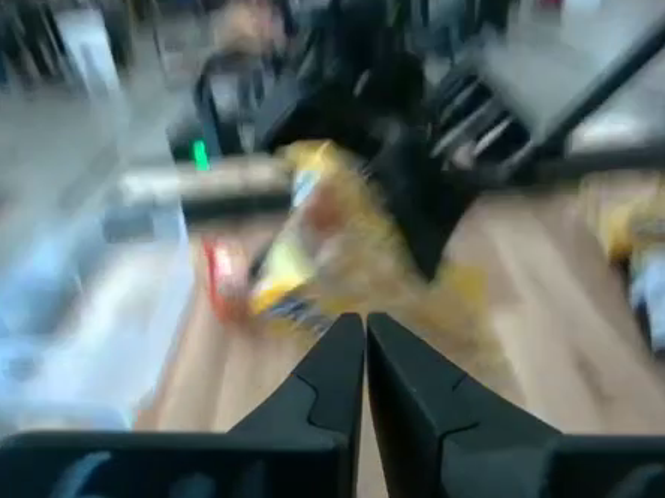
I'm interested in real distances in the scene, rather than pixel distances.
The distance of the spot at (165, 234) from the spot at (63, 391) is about 17.7cm.
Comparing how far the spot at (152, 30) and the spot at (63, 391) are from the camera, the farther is the spot at (152, 30).
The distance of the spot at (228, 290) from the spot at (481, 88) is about 26.8cm.
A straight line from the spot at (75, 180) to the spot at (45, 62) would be 257.4cm long.
